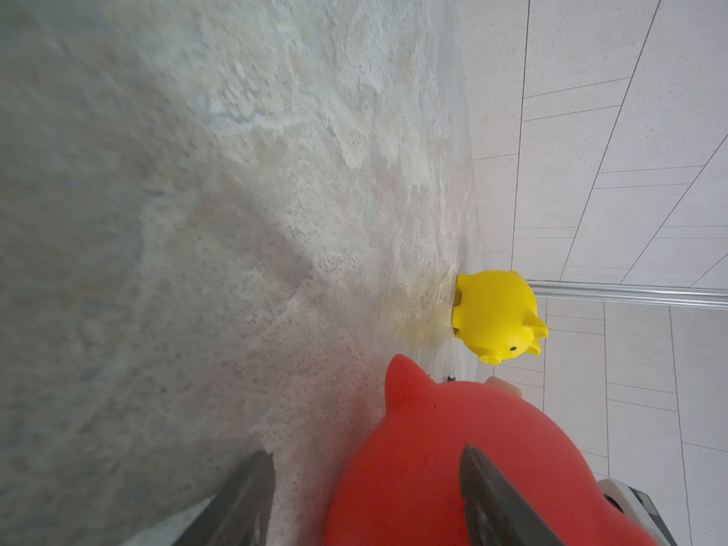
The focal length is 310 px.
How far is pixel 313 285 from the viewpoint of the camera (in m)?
0.11

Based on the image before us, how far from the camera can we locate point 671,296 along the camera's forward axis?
2.421ft

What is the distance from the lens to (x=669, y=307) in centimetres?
75.1

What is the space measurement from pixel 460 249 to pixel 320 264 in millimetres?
332

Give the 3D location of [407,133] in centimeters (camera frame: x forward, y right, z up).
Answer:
(20.2, 2.8, 8.5)

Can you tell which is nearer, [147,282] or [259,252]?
[147,282]

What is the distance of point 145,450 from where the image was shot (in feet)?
0.20

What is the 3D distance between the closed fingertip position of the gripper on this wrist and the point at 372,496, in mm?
31

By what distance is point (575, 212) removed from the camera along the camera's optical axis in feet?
1.94

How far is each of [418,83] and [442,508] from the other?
8.98 inches

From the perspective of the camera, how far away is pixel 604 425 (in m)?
0.71

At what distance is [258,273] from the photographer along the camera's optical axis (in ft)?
0.30

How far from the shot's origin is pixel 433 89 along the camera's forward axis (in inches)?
9.64

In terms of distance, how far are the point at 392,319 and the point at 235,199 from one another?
129 millimetres

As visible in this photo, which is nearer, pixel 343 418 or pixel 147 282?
pixel 147 282

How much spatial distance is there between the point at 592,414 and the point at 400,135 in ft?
2.81

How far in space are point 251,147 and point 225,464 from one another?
3.17 inches

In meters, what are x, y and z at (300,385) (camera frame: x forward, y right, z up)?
(0.108, -0.022, -0.038)

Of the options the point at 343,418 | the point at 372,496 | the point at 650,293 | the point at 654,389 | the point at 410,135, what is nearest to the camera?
the point at 372,496

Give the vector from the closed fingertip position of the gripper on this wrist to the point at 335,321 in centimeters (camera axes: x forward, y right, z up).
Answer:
(3.6, -1.4, 3.5)

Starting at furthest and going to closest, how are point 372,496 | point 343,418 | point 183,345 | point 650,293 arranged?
1. point 650,293
2. point 343,418
3. point 372,496
4. point 183,345

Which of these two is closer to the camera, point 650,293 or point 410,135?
point 410,135

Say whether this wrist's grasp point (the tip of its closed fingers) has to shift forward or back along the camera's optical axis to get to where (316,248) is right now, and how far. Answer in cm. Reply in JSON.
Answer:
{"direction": "forward", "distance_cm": 2.2}

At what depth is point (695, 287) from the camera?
71.6 centimetres

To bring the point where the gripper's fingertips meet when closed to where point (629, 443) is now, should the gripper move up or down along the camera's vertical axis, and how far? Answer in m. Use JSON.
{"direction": "down", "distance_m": 0.314}

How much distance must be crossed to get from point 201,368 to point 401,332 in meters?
0.15

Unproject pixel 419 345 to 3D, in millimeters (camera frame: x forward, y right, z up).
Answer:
(251, 46, -57)
